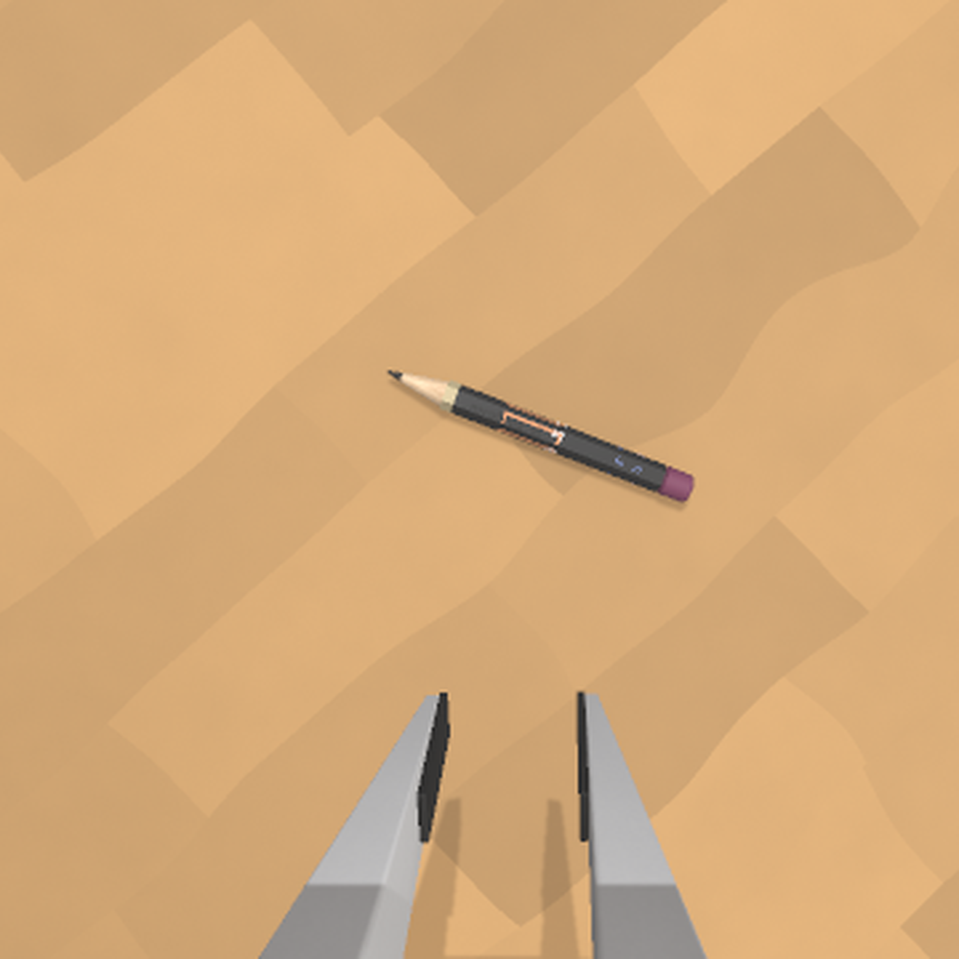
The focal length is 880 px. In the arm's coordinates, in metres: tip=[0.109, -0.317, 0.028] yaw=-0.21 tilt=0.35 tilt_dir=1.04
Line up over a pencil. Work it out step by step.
Pencil: at (552, 435)
Going straight down, the gripper lands at: (494, 624)
Error right in the picture ≈ 0.018 m
Error up in the picture ≈ 0.057 m
Picture right, in the arm's axes = (cos(yaw), sin(yaw)) = (cos(-0.21), sin(-0.21)) = (0.978, -0.208)
Picture up, in the arm's axes = (-sin(yaw), cos(yaw)) = (0.208, 0.978)
Move = error right × picture right + error up × picture up = 0.018 × (0.978, -0.208) + 0.057 × (0.208, 0.978) = (0.029, 0.052) m
New position = tip + move = (0.109, -0.317) + (0.029, 0.052) = (0.138, -0.265) m
Distance to move = √(0.029² + 0.052²) = 0.060 m
Lined up to begin with (within 0.02 m)? 0.060 ≥ 0.02, so no
